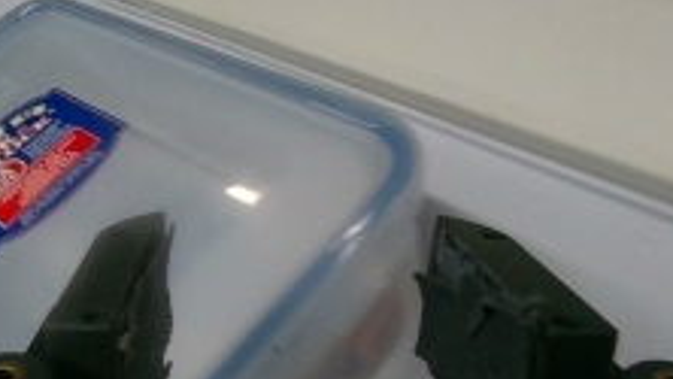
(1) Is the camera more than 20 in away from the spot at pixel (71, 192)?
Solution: Nope
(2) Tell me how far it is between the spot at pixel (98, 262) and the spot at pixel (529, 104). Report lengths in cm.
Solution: About 18.1 cm apart.
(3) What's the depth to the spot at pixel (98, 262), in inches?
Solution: 3.2 in from the camera.
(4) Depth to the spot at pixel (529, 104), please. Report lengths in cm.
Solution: The camera is 23.3 cm from the spot at pixel (529, 104).
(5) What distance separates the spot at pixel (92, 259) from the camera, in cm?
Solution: 8.4 cm from the camera.
